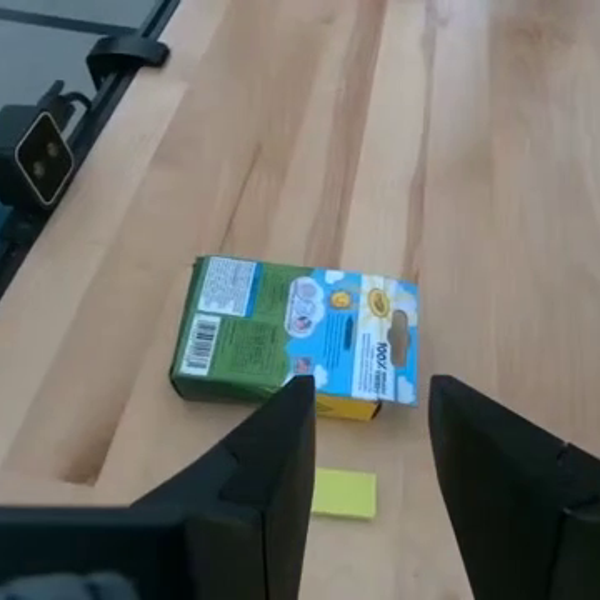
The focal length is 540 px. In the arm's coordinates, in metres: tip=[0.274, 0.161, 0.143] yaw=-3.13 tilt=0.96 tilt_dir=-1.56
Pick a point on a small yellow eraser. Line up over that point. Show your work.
Small yellow eraser: pixel (345, 490)
Where the gripper would land: (339, 545)
Offset right in the picture ≈ 0.002 m
Offset up in the picture ≈ 0.023 m
Picture right, in the arm's axes = (cos(yaw), sin(yaw)) = (cos(-3.13), sin(-3.13)) = (-1.000, -0.012)
Picture up, in the arm's axes = (-sin(yaw), cos(yaw)) = (0.012, -1.000)
Move = offset right × picture right + offset up × picture up = 0.002 × (-1.000, -0.012) + 0.023 × (0.012, -1.000) = (-0.002, -0.023) m
Goal = tip + move = (0.274, 0.161) + (-0.002, -0.023) = (0.272, 0.138) m
Length of the move = √((-0.002)² + (-0.023)²) = 0.023 m
Lined up already (within 0.02 m)? 0.023 ≥ 0.02, so no
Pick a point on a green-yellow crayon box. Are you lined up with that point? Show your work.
Green-yellow crayon box: pixel (302, 335)
Where the gripper would land: (339, 545)
Offset right in the picture ≈ -0.018 m
Offset up in the picture ≈ 0.090 m
Picture right, in the arm's axes = (cos(yaw), sin(yaw)) = (cos(-3.13), sin(-3.13)) = (-1.000, -0.012)
Picture up, in the arm's axes = (-sin(yaw), cos(yaw)) = (0.012, -1.000)
Move = offset right × picture right + offset up × picture up = -0.018 × (-1.000, -0.012) + 0.090 × (0.012, -1.000) = (0.019, -0.090) m
Goal = tip + move = (0.274, 0.161) + (0.019, -0.090) = (0.293, 0.071) m
Length of the move = √(0.019² + (-0.090)²) = 0.092 m
Lined up (within 0.02 m)? 0.092 ≥ 0.02, so no
